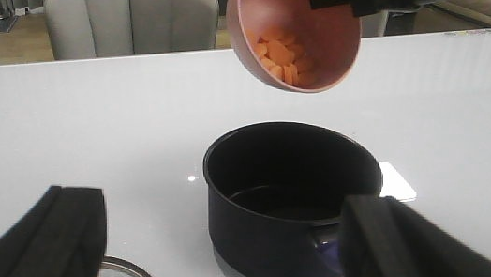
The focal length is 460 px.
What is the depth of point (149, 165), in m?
0.60
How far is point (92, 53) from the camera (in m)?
1.36
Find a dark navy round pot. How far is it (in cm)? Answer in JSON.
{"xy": [281, 178], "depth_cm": 54.6}
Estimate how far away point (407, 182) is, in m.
0.56
